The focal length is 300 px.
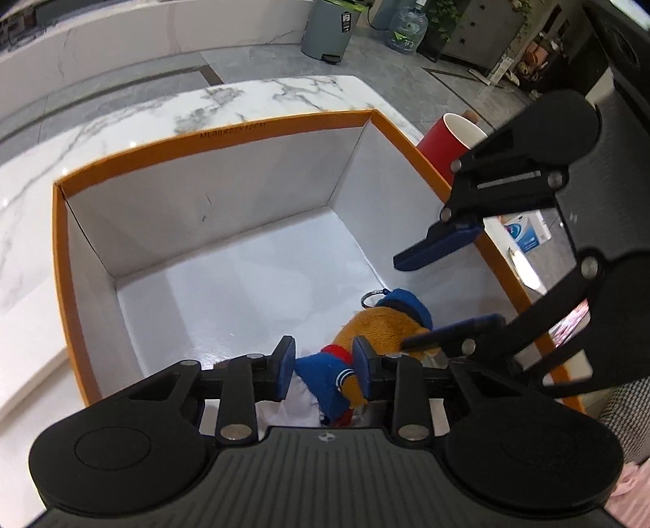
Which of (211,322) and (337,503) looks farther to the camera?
(211,322)

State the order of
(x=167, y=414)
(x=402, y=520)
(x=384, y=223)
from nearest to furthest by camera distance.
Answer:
1. (x=402, y=520)
2. (x=167, y=414)
3. (x=384, y=223)

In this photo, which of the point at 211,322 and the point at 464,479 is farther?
the point at 211,322

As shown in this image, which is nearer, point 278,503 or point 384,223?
point 278,503

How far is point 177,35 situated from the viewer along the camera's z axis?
987 mm

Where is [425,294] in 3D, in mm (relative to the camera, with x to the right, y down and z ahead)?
(81, 20, 234)

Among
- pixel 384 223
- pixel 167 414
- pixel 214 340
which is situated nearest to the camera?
pixel 167 414

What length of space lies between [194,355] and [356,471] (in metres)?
0.165

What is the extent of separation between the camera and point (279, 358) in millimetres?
110

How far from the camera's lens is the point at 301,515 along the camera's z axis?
0.037m

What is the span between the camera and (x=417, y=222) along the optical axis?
221 millimetres

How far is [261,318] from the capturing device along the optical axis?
8.26 inches

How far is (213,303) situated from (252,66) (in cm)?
142.5

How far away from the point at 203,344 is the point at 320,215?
0.153 metres

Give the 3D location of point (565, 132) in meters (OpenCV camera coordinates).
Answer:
(0.131, -0.075, 0.111)

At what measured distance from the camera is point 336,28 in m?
1.251

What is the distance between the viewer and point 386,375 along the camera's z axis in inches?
3.80

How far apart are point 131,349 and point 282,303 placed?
0.377 ft

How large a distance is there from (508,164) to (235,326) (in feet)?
0.685

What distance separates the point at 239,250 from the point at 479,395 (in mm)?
200

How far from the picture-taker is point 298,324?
0.713 ft

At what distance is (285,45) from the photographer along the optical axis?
140.1 centimetres

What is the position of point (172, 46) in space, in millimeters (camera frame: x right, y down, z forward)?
(-754, -1092, 1025)
